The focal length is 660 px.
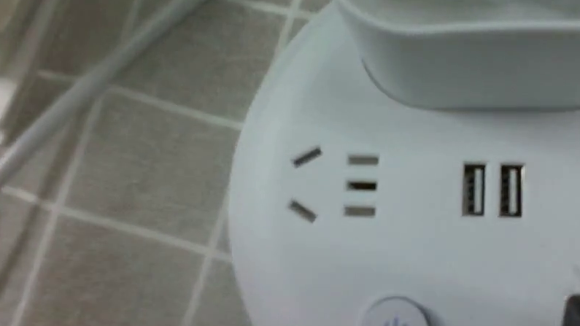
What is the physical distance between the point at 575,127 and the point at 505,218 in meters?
0.03

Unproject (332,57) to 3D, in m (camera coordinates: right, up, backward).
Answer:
(0.011, 0.027, -0.168)

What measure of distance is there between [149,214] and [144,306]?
0.088 ft

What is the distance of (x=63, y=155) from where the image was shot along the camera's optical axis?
0.691 ft

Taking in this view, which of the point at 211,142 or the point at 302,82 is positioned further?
the point at 211,142

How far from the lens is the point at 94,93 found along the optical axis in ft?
0.69

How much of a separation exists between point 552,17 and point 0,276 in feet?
0.57

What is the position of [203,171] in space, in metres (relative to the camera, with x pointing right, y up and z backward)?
(-0.025, -0.002, -0.200)

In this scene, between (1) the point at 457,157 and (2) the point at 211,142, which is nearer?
(1) the point at 457,157

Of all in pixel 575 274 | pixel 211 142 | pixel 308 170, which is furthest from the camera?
pixel 211 142

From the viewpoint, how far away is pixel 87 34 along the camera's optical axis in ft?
0.72

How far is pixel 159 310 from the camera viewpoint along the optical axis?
195 mm

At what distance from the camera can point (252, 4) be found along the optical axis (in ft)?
0.68

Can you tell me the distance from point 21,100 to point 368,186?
122 millimetres

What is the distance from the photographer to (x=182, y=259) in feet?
0.65

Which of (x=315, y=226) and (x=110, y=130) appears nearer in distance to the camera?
(x=315, y=226)

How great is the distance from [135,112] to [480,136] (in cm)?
10.7

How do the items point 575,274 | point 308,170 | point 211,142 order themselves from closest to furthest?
point 575,274 < point 308,170 < point 211,142

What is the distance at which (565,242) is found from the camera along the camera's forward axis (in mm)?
145

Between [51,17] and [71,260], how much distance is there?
0.08 meters

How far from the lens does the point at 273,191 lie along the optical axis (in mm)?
165

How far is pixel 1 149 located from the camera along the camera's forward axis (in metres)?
0.22

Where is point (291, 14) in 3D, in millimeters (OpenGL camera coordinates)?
(1, 45, -204)
